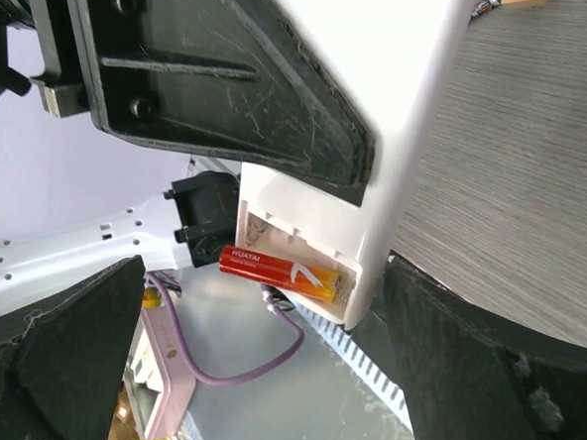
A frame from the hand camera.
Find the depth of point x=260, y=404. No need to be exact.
56 centimetres
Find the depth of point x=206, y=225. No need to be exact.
38 centimetres
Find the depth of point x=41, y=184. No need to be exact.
61 centimetres
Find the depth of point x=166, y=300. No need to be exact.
78 centimetres
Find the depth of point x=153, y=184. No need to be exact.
72 centimetres
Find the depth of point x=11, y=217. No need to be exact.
60 centimetres
